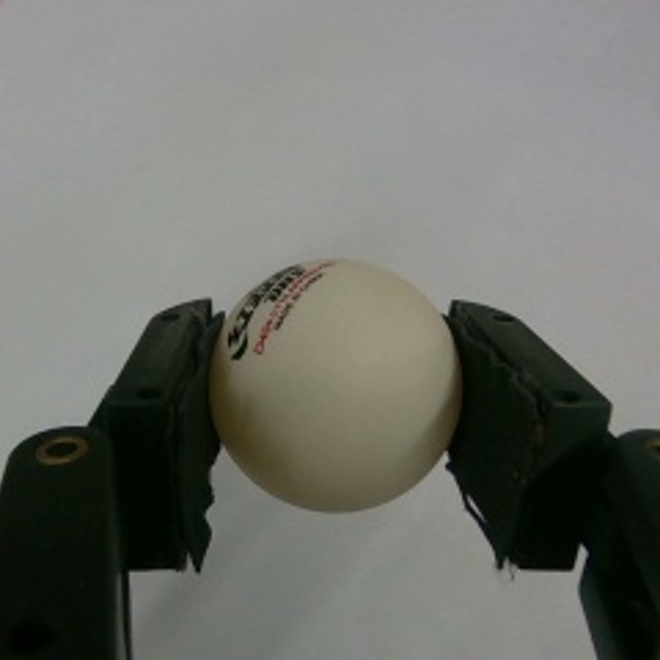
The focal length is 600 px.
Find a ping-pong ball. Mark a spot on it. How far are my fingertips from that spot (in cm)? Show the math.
Where the fingertips would meet: pixel (325, 369), depth ~ 11.4 cm
Ping-pong ball: pixel (334, 358), depth ~ 7.4 cm
Forward = object depth - fingertip depth = 7.4 - 11.4 = -4.0 cm
Right of the fingertips ~ -0.2 cm
Down from the fingertips ~ -0.4 cm
Straight-line distance = sqrt(forward**2 + right**2 + down**2) = sqrt((-4.0)**2 + (-0.2)**2 + (-0.4)**2) = 4.0 cm
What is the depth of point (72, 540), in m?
0.050
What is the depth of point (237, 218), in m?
0.247
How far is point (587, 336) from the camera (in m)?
0.216
